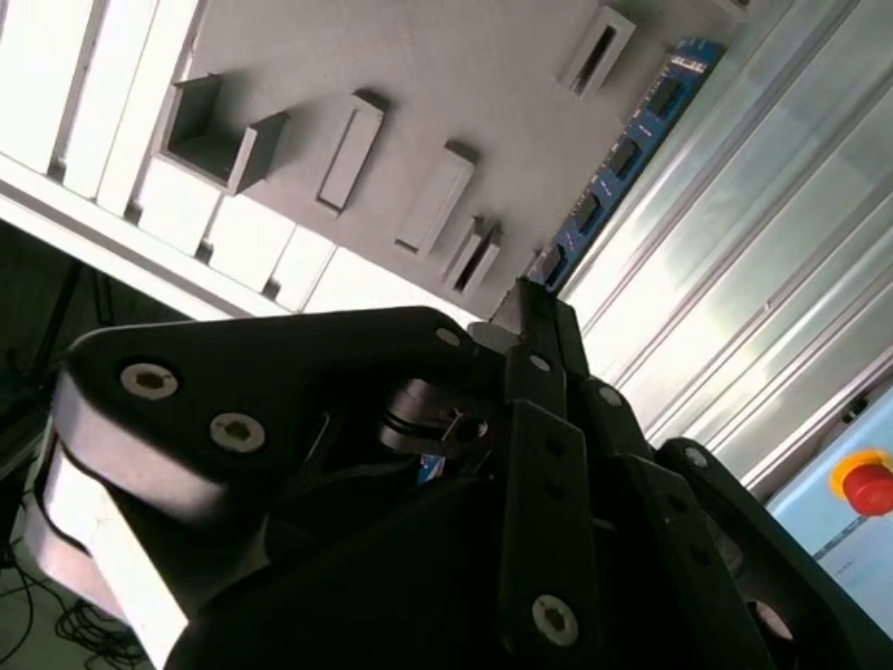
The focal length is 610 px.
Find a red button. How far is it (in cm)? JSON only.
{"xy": [873, 488], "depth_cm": 33.5}
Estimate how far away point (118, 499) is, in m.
0.070
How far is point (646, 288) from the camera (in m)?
0.336
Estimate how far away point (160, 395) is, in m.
0.071
